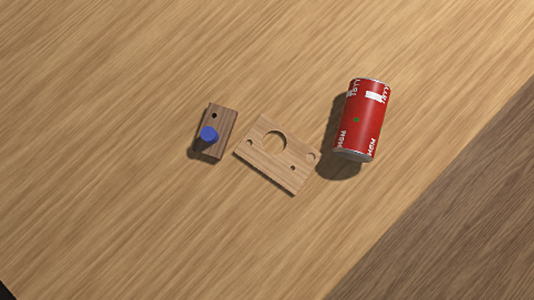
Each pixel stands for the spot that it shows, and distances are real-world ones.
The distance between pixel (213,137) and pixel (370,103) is 24.4 cm.
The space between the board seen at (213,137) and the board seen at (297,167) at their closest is 1.5 cm.
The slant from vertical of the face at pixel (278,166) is 90 deg.
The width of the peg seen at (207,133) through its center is 2.4 cm.
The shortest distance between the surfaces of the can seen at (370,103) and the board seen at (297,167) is 1.9 cm.
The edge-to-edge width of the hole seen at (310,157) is 1.5 cm.
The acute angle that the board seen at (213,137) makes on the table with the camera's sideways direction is 71 deg.
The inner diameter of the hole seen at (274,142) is 4.0 cm.
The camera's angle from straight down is 10 deg.
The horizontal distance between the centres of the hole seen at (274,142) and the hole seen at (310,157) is 6.4 cm.
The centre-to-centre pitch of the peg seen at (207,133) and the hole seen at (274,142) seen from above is 10.1 cm.
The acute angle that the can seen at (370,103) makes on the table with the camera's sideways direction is 73 deg.
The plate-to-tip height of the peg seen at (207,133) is 2.8 cm.
